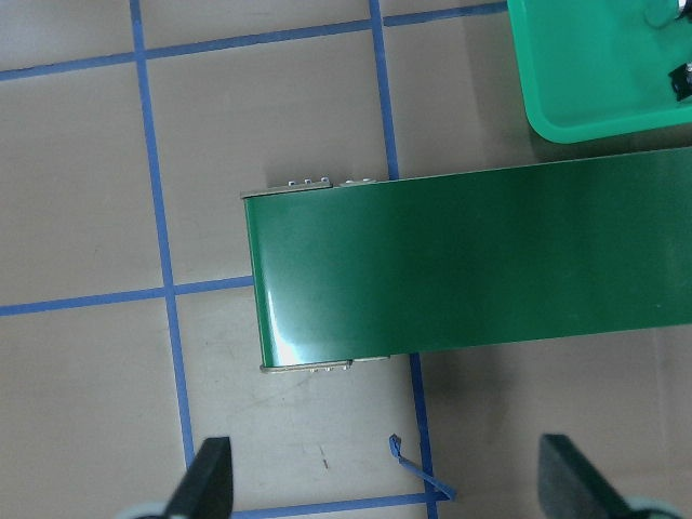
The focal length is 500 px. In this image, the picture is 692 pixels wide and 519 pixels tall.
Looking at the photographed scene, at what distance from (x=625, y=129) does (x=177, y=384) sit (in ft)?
1.650

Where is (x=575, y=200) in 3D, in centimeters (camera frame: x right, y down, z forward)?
(19.1, -5.0, 42.5)

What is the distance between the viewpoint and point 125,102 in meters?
0.509

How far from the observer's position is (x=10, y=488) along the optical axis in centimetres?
52.2

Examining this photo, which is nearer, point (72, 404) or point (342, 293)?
point (342, 293)

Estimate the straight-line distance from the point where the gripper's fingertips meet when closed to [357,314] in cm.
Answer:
27.3

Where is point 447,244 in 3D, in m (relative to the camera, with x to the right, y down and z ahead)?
(0.083, -0.012, 0.429)

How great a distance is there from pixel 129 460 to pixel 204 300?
0.607 ft

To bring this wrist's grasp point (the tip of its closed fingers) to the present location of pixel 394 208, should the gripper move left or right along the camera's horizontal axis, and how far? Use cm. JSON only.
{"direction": "right", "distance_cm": 2.5}

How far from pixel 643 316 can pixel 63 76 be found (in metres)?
0.600

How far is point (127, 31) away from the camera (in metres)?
0.508

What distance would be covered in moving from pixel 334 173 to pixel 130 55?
241 mm

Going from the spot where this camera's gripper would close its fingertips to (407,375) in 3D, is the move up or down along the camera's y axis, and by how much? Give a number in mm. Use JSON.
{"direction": "down", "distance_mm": 59}

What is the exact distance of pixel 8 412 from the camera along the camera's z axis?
20.50 inches

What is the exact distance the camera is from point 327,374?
507mm

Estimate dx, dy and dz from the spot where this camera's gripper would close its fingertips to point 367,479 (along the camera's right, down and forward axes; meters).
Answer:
(0.005, 0.166, 0.348)

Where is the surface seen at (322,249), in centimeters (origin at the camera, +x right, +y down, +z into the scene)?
(-2.4, -0.8, 43.2)

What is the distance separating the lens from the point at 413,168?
50.0 centimetres

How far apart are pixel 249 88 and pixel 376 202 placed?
19.1 centimetres

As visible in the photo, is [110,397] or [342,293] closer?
[342,293]

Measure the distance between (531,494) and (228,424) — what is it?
0.315 m

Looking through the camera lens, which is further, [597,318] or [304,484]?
[304,484]

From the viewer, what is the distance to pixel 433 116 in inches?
19.63

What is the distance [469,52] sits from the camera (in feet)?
1.627

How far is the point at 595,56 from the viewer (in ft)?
1.607
